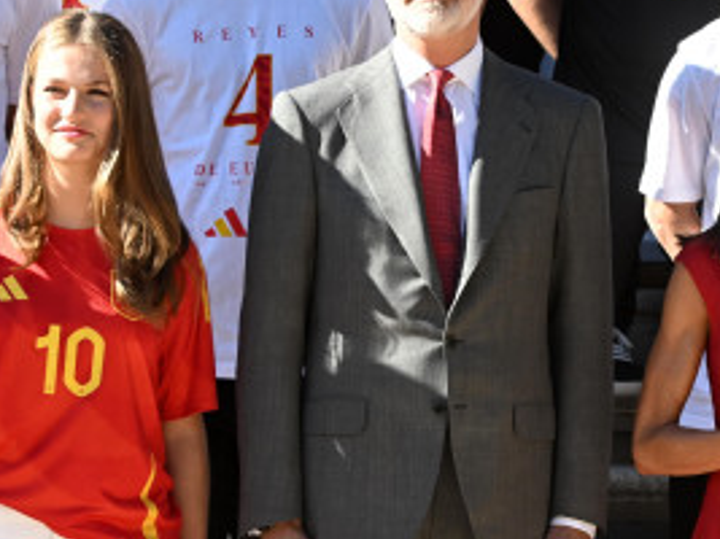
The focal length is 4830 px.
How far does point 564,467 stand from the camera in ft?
28.9

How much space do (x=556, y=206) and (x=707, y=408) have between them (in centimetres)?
101

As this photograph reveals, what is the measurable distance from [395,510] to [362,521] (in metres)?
0.06

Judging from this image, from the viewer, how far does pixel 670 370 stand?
29.9ft

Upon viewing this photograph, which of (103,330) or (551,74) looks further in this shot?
(551,74)

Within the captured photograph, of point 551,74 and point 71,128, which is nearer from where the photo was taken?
point 71,128

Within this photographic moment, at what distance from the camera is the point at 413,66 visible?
895 cm

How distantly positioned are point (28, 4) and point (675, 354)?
6.88 ft

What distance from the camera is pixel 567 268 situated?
8869 millimetres

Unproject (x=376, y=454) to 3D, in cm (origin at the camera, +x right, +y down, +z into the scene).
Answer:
(3, 33, 863)

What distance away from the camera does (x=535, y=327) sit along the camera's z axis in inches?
346

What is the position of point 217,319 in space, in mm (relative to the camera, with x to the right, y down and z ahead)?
(-296, 104, 10029)

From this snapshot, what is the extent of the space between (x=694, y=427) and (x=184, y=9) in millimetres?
1534

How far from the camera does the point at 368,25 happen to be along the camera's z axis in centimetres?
1031

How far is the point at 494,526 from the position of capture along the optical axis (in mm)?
8645

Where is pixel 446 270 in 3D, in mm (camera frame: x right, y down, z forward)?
(157, 2, 8785)

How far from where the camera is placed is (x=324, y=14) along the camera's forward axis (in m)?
10.2

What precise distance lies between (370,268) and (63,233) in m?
0.58

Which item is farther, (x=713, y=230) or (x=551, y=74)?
(x=551, y=74)

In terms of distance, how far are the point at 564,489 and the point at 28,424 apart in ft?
3.24

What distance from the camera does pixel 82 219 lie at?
350 inches
